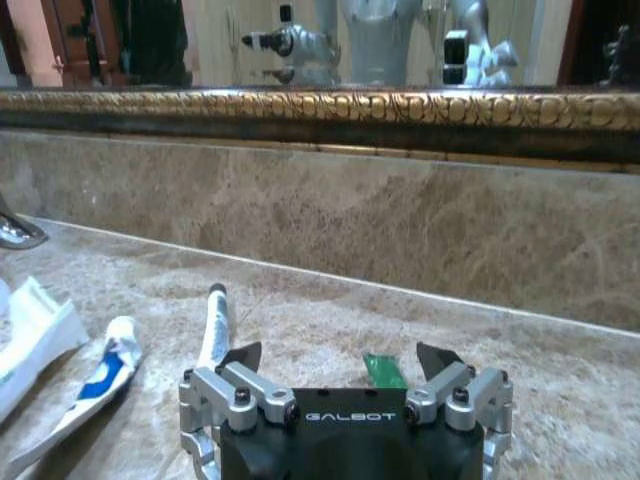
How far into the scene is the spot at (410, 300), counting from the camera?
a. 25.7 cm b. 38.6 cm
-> b.
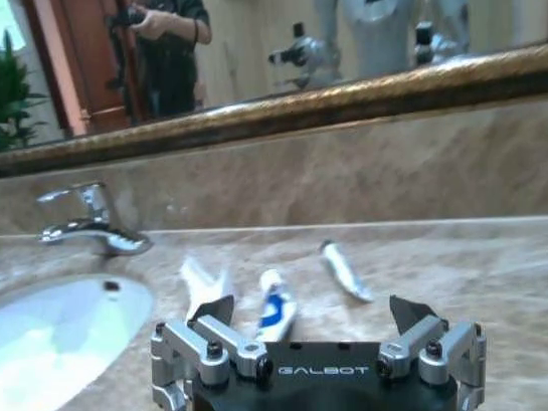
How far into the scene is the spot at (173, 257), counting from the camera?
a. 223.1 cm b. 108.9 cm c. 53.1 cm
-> c.
